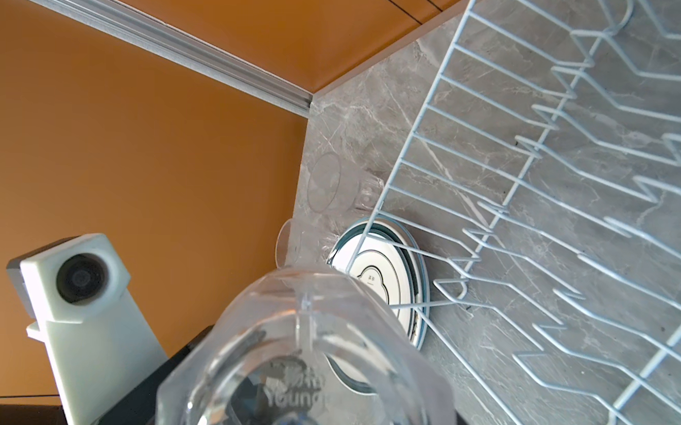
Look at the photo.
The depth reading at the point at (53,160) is 54 centimetres.
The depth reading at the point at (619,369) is 26 centimetres.
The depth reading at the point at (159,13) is 60 centimetres.
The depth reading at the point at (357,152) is 60 centimetres.
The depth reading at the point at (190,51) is 67 centimetres.
